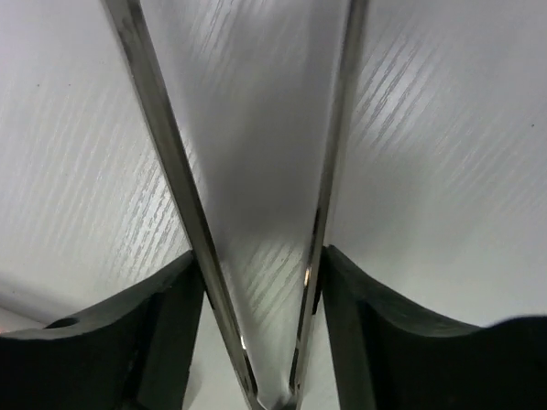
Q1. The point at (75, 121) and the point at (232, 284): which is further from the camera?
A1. point at (232, 284)

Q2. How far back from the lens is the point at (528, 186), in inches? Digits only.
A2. 5.4

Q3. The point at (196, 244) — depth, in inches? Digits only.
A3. 5.7

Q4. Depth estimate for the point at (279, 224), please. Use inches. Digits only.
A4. 5.7

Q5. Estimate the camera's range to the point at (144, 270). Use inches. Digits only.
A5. 6.1

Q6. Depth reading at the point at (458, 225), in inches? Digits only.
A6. 5.7

